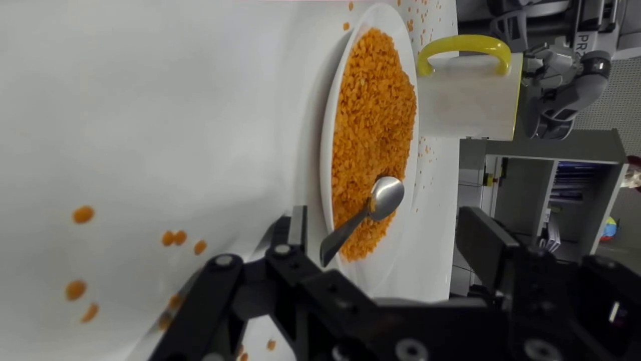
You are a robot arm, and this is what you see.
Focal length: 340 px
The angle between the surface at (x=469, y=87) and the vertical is 3 deg.
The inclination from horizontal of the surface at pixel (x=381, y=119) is 27 deg.
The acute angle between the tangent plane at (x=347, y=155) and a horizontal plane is 11 deg.
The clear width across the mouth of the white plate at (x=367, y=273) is 177 mm.
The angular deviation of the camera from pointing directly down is 63 deg.
